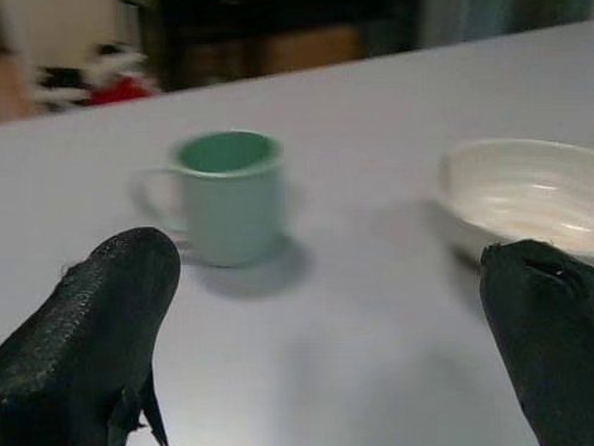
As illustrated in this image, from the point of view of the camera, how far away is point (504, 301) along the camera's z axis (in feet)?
0.300

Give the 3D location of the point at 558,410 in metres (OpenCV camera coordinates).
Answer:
(0.040, 0.029, 0.076)

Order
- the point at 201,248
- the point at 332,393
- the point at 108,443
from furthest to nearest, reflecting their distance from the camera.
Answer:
1. the point at 201,248
2. the point at 332,393
3. the point at 108,443

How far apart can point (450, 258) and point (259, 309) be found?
148mm

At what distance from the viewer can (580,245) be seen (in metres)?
0.361

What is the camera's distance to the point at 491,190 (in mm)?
408

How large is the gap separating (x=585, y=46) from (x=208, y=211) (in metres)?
0.893

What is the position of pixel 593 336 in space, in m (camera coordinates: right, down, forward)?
(0.041, 0.016, 0.069)

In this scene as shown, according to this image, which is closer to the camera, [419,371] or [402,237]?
[419,371]

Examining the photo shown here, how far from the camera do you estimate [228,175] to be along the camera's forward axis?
309 mm

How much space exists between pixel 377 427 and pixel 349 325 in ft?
0.238

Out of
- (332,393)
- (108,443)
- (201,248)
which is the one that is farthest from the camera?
(201,248)

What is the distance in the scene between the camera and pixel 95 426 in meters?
0.065

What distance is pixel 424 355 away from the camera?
0.292 m

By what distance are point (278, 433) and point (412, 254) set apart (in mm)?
176

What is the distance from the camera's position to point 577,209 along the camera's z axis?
0.382 metres

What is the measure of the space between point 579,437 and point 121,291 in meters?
0.071

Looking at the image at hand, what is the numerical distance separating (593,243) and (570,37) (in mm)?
780

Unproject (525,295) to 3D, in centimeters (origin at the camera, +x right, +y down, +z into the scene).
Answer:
(3.9, 1.2, 8.4)

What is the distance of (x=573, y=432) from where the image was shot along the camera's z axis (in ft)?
0.239

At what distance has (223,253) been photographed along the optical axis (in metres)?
0.347

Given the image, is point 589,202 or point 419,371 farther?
point 589,202

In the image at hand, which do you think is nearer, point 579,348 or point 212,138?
point 579,348
